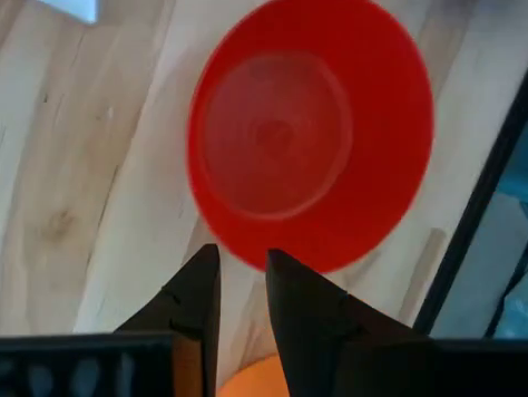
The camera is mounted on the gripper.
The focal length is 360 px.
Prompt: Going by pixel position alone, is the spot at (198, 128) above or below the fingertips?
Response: Above

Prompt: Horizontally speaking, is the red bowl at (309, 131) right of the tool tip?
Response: Yes

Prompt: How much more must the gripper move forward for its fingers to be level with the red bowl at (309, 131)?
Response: Around 9.5 centimeters

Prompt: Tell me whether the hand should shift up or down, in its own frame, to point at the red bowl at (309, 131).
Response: Up

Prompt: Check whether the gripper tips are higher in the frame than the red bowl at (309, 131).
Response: No

